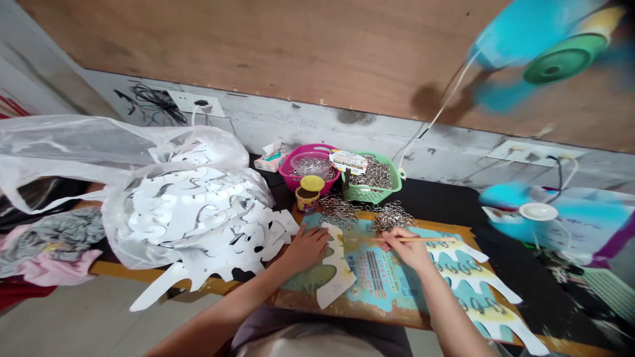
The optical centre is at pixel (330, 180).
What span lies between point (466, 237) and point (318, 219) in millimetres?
485

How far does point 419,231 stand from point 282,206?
490 millimetres

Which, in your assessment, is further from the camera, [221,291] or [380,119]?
[380,119]

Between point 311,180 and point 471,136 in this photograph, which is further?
point 471,136

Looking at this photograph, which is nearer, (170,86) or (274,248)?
(274,248)

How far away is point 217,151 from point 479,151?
2.940ft

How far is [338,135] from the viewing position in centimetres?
59.1

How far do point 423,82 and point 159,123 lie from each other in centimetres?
99.4

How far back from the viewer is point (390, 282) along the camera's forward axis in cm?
36.5

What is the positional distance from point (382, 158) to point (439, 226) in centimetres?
37.7

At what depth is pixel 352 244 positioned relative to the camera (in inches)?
16.69

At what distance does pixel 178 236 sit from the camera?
0.304 metres

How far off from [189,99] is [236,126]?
16.5 cm

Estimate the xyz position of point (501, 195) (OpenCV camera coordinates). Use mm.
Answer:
(717, 86, 653)

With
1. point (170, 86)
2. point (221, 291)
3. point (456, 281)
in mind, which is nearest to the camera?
point (221, 291)

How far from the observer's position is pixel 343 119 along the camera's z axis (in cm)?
53.0

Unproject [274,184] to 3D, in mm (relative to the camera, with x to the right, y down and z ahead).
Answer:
(-216, 23, 584)

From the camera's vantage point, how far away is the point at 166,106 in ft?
1.819

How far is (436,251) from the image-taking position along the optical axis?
446mm

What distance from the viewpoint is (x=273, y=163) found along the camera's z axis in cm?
60.8

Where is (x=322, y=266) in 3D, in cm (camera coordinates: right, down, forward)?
(-2.2, 27.5, 37.2)

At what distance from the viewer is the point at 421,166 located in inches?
26.05

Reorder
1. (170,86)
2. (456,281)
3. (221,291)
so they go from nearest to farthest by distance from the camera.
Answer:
1. (221,291)
2. (456,281)
3. (170,86)
